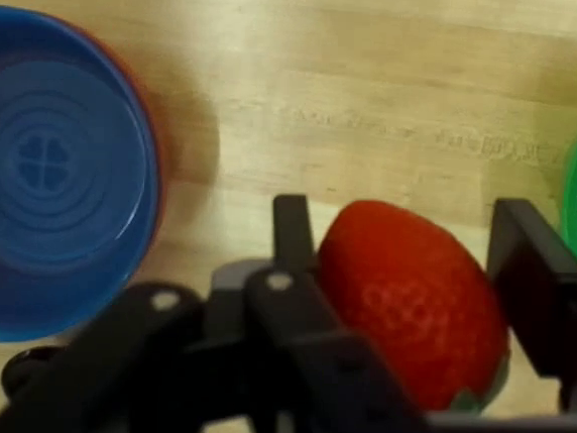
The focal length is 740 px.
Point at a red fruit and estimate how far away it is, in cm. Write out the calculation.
Position in the image: (400, 277)
Opposite edges: (340, 213), (490, 381)
Size in the image = √((490 − 340)² + (381 − 213)²) = 225 px
True size ≈ 4.9 cm
Depth = focal length × true size / size in the image = 740 × 4.9 / 225 = 16.1 cm
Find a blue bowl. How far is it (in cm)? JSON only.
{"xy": [2, 181], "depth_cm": 30.5}
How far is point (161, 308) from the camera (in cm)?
11.3
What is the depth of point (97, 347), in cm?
10.4
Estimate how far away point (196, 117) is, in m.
0.310
